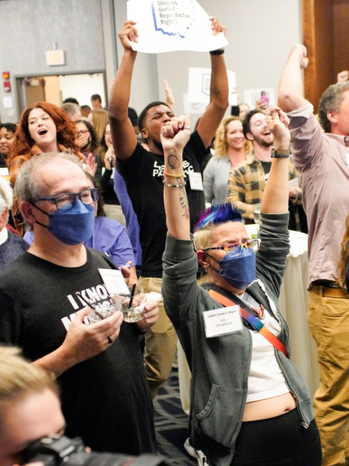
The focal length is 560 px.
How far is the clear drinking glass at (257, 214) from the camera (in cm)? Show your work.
Edges: (257, 204), (257, 224)
Actual size ≈ 13.6 cm
Size in the image = 224 - 204 = 20 px
Depth = focal length * actual size / size in the image = 560 * 13.6 / 20 = 380.8 cm
